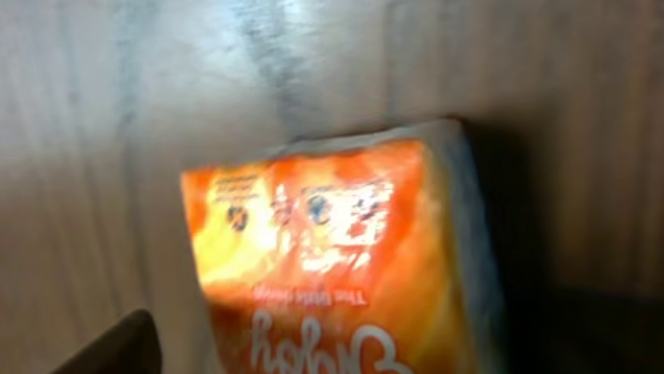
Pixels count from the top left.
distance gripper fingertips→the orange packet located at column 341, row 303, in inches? The gap is 1.1 inches.
